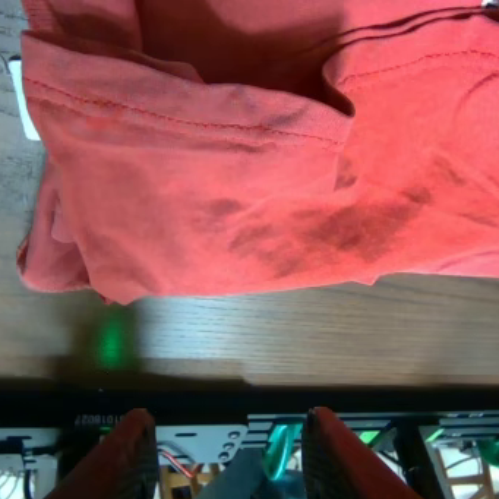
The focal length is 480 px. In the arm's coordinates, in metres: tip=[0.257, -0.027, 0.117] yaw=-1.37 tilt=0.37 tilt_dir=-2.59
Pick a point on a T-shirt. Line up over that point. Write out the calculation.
T-shirt: at (300, 144)
Spot straight below the gripper: (185, 111)
Gap right in the picture: about 0.036 m
Gap up in the picture: about 0.008 m (as if seen from straight overhead; perspective puts the point's pixel below the landing spot)
Picture right, in the arm's axes = (cos(yaw), sin(yaw)) = (cos(-1.37), sin(-1.37)) = (0.199, -0.980)
Picture up, in the arm's axes = (-sin(yaw), cos(yaw)) = (0.980, 0.199)
Move = gap right * picture right + gap up * picture up = 0.036 * (0.199, -0.980) + 0.008 * (0.980, 0.199) = (0.015, -0.034) m
Target = tip + move = (0.257, -0.027) + (0.015, -0.034) = (0.272, -0.061) m
Length of the move = sqrt(0.015^2 + (-0.034)^2) = 0.037 m
Lined up to begin with (within 0.02 m)? 0.037 >= 0.02, so no
